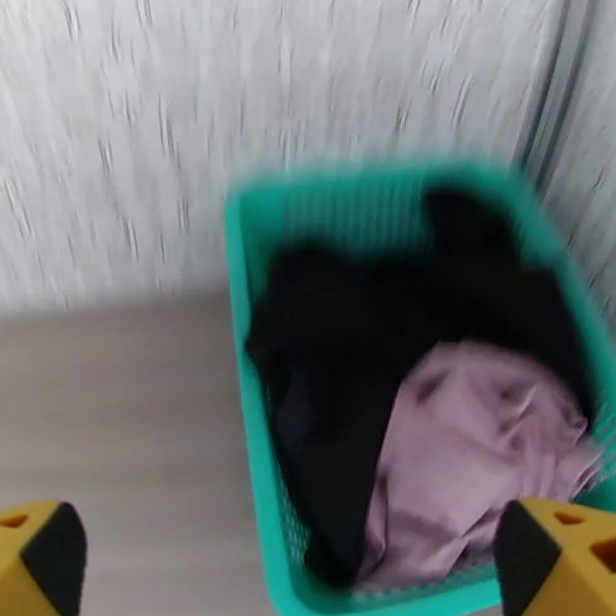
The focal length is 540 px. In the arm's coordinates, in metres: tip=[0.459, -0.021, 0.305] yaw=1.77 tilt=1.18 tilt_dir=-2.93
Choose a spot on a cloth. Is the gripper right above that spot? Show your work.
Cloth: at (485, 433)
Going straight down, the gripper lands at: (316, 608)
Error right in the picture ≈ 0.105 m
Error up in the picture ≈ 0.099 m
Picture right, in the arm's axes = (cos(yaw), sin(yaw)) = (cos(1.77), sin(1.77)) = (-0.198, 0.980)
Picture up, in the arm's axes = (-sin(yaw), cos(yaw)) = (-0.980, -0.198)
Move = error right × picture right + error up × picture up = 0.105 × (-0.198, 0.980) + 0.099 × (-0.980, -0.198) = (-0.118, 0.083) m
New position = tip + move = (0.459, -0.021) + (-0.118, 0.083) = (0.341, 0.062) m
Distance to move = √((-0.118)² + 0.083²) = 0.144 m
Lined up (within 0.02 m)? 0.144 ≥ 0.02, so no
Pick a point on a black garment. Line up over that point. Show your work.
Black garment: at (340, 329)
Going straight down, the gripper lands at: (316, 608)
Error right in the picture ≈ 0.017 m
Error up in the picture ≈ 0.150 m
Picture right, in the arm's axes = (cos(yaw), sin(yaw)) = (cos(1.77), sin(1.77)) = (-0.198, 0.980)
Picture up, in the arm's axes = (-sin(yaw), cos(yaw)) = (-0.980, -0.198)
Move = error right × picture right + error up × picture up = 0.017 × (-0.198, 0.980) + 0.150 × (-0.980, -0.198) = (-0.150, -0.013) m
New position = tip + move = (0.459, -0.021) + (-0.150, -0.013) = (0.309, -0.034) m
Distance to move = √((-0.150)² + (-0.013)²) = 0.151 m
Lined up before the move (within 0.02 m)? 0.151 ≥ 0.02, so no
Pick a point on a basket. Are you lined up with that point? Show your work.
Basket: at (364, 208)
Going straight down, the gripper lands at: (316, 608)
Error right in the picture ≈ 0.049 m
Error up in the picture ≈ 0.321 m
Picture right, in the arm's axes = (cos(yaw), sin(yaw)) = (cos(1.77), sin(1.77)) = (-0.198, 0.980)
Picture up, in the arm's axes = (-sin(yaw), cos(yaw)) = (-0.980, -0.198)
Move = error right × picture right + error up × picture up = 0.049 × (-0.198, 0.980) + 0.321 × (-0.980, -0.198) = (-0.324, -0.016) m
New position = tip + move = (0.459, -0.021) + (-0.324, -0.016) = (0.135, -0.037) m
Distance to move = √((-0.324)² + (-0.016)²) = 0.324 m
Lined up (within 0.02 m)? 0.324 ≥ 0.02, so no
